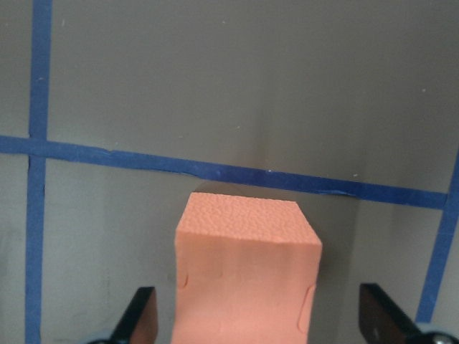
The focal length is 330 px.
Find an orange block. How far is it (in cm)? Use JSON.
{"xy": [247, 264], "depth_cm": 13.2}
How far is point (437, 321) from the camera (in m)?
0.202
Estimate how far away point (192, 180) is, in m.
0.185
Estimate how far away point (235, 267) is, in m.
0.132
